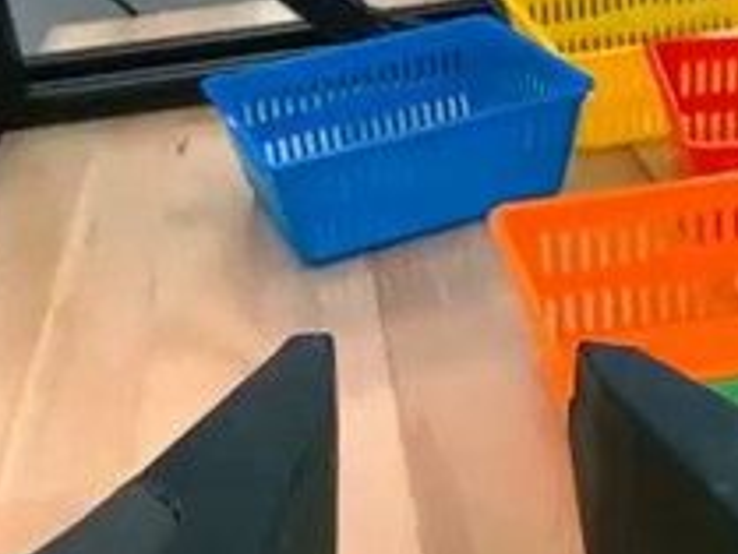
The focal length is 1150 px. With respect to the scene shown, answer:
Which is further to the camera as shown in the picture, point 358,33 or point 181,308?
point 358,33

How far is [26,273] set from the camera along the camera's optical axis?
0.52 meters

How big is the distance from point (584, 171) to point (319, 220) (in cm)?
14.2

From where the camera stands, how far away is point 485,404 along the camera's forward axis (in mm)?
406

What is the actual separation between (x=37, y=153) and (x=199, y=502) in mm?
588

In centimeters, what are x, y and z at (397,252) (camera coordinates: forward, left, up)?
(49.8, -1.2, 1.2)

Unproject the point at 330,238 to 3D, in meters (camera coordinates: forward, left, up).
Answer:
(0.488, 0.017, 0.017)

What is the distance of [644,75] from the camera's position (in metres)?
0.54

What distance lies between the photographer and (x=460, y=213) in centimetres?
50.6

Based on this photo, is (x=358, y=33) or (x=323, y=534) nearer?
(x=323, y=534)

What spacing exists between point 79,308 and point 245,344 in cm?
8.2

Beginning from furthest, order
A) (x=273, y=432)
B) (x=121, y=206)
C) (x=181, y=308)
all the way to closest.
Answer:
(x=121, y=206), (x=181, y=308), (x=273, y=432)

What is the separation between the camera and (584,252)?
1.372 feet

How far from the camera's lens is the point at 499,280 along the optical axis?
47.1 centimetres

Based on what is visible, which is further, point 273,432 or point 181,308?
point 181,308

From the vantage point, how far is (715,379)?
12.39 inches

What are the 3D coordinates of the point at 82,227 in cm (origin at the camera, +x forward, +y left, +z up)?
(54.6, 13.7, 2.4)

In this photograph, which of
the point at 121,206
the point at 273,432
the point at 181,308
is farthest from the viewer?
the point at 121,206

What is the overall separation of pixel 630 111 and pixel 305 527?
1.648 ft

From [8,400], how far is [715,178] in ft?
0.90

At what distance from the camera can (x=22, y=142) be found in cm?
63.7

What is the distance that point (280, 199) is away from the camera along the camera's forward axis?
18.57 inches

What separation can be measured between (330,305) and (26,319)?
0.13 metres
